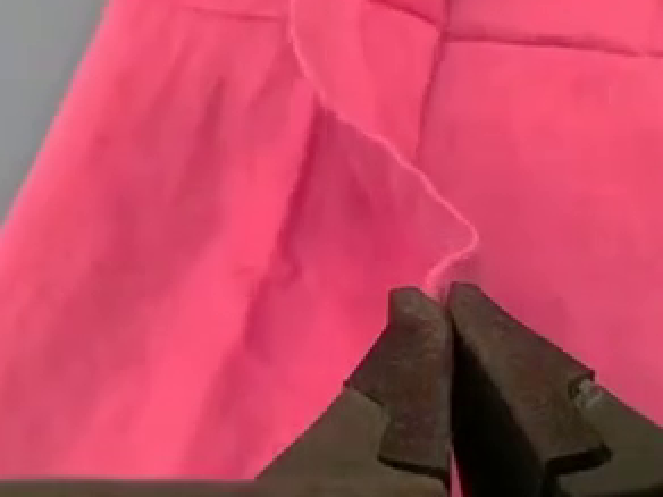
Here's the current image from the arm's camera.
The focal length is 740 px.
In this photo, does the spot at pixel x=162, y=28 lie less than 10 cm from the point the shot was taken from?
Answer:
no
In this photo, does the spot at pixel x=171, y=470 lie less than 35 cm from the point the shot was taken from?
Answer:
yes
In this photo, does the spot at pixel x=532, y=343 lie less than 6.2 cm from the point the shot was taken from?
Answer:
no
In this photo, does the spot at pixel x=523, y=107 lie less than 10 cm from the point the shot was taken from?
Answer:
no
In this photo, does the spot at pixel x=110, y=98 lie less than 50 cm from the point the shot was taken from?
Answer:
yes
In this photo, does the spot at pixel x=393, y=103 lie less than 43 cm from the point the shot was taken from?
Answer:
yes
